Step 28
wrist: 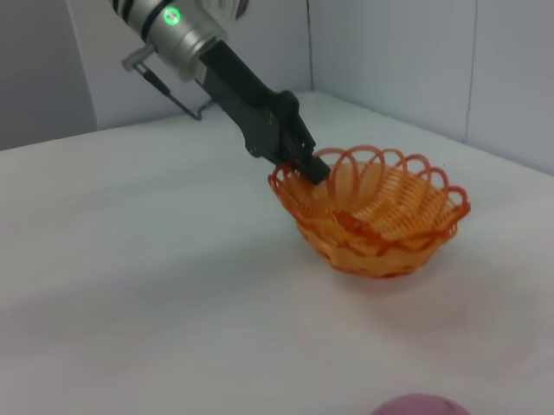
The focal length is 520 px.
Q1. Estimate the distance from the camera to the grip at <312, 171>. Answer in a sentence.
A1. The distance from the camera to the grip at <312, 171> comes out to 46.2cm.

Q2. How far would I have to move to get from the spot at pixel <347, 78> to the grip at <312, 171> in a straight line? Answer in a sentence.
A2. A string stretched from the spot at pixel <347, 78> to the grip at <312, 171> would measure 51.5cm.

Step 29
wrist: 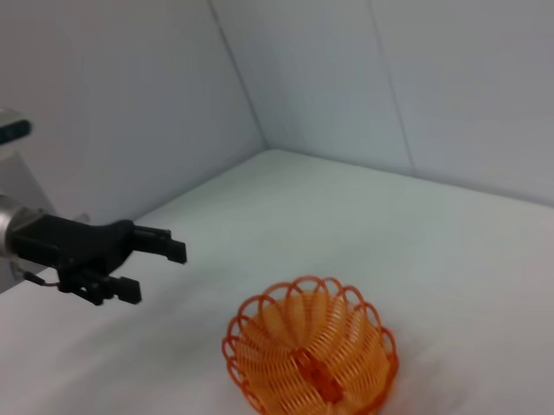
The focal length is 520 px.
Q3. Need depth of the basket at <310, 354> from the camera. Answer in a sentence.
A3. The depth of the basket at <310, 354> is 46.1cm.

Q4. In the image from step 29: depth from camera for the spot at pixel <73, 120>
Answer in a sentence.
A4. The depth of the spot at pixel <73, 120> is 88.5cm.

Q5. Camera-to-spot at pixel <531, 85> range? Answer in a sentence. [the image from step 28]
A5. The distance from the camera to the spot at pixel <531, 85> is 59.4cm.

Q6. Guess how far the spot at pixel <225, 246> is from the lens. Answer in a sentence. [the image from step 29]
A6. Relative to the camera, the spot at pixel <225, 246> sits at a depth of 73.9cm.

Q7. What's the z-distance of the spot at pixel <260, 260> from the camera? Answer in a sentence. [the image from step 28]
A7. Measured from the camera, the spot at pixel <260, 260> is 47.9cm away.

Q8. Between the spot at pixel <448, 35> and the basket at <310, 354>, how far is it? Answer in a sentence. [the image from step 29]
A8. Going straight from the basket at <310, 354> to the spot at pixel <448, 35> covers 36.1cm.

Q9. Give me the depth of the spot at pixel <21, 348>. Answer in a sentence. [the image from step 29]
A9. The picture puts the spot at pixel <21, 348> at a depth of 68.3cm.

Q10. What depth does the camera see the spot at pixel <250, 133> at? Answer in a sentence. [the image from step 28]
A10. Measured from the camera, the spot at pixel <250, 133> is 45.0cm away.

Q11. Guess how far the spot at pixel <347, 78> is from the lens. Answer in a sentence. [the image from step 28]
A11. The depth of the spot at pixel <347, 78> is 92.9cm.

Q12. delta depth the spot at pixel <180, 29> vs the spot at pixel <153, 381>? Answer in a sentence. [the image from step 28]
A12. With the spot at pixel <153, 381> set to zero depth, the spot at pixel <180, 29> sits at 6.2cm.

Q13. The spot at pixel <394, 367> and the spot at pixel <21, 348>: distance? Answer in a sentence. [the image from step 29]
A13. The vector from the spot at pixel <394, 367> to the spot at pixel <21, 348> has a length of 50.3cm.

